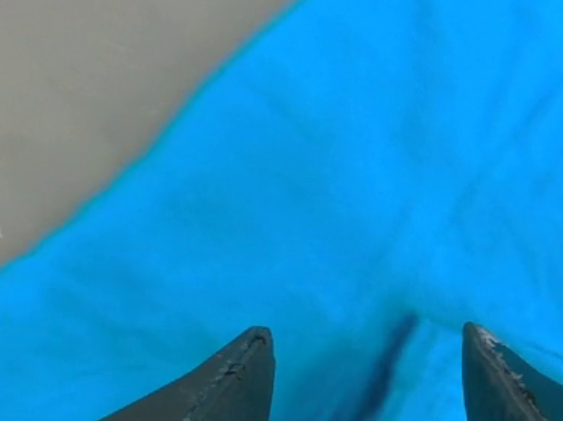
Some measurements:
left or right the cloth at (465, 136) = right
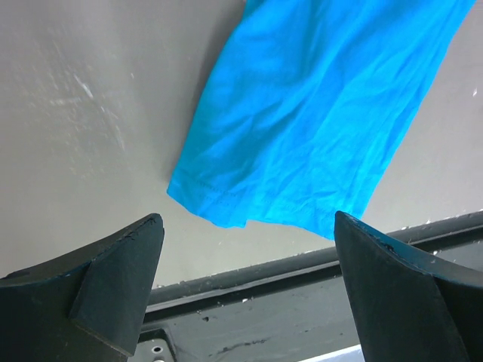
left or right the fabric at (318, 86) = right
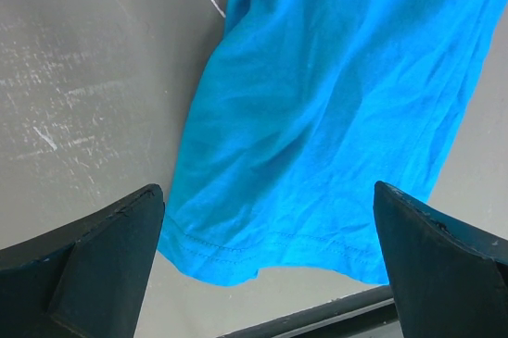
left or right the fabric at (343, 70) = right
